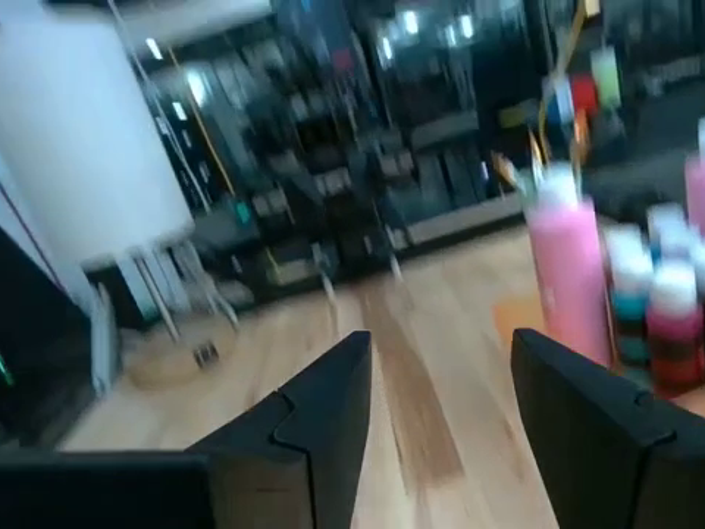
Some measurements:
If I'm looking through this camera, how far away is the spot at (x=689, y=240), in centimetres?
31.2
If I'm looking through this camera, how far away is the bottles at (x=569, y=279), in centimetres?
34.0
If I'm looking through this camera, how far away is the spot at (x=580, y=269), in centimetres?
33.6
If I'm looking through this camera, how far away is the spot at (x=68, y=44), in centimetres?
52.0
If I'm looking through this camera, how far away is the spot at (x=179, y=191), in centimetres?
64.0
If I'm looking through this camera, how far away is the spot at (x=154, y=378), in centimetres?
61.5
